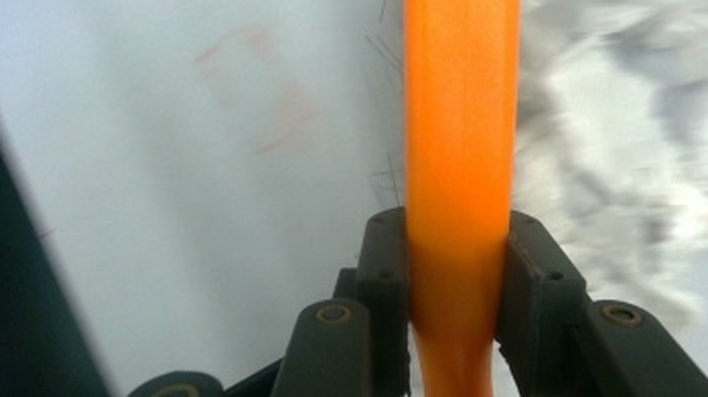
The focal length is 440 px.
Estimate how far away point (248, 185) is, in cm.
16.2
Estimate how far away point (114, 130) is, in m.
0.164
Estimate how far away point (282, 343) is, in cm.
16.3
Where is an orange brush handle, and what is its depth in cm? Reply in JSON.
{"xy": [461, 9], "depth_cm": 7.9}
